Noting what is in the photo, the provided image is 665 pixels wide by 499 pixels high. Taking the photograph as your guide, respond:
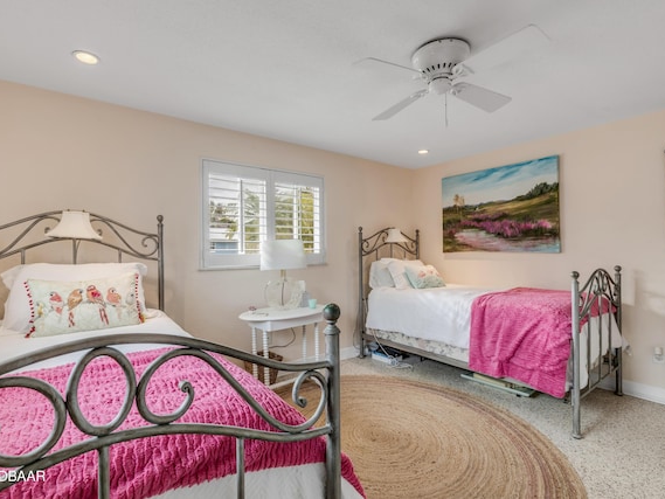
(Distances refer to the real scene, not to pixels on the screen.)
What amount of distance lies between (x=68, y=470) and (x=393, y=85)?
8.19 ft

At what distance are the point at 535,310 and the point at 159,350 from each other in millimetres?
2441

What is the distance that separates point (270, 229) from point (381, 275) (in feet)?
4.63

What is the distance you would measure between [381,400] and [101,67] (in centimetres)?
306

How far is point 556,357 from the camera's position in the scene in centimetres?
236

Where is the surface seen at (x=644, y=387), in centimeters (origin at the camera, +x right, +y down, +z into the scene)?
(257, 114, 293)

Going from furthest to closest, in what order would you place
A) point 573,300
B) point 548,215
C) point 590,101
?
1. point 548,215
2. point 590,101
3. point 573,300

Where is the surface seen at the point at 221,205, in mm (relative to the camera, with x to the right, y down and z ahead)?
(-1011, -403, 3134)

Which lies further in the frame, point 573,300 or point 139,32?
point 573,300

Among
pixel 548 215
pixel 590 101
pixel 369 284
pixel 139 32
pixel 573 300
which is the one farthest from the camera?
pixel 369 284

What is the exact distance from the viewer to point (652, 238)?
115 inches

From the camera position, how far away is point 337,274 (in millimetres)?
3979

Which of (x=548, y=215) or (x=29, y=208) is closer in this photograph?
(x=29, y=208)

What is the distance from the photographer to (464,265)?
166 inches

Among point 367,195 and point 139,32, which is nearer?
point 139,32

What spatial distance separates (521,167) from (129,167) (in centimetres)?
369

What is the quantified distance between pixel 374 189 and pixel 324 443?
11.8ft

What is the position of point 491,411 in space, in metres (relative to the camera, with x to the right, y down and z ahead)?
(1.19, 1.22, 2.63)

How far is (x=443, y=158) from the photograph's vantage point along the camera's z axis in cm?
425

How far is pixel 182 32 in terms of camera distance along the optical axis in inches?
70.1

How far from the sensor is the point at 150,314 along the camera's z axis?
89.8 inches

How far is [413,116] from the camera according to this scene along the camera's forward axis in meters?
2.93

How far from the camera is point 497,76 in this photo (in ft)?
7.49
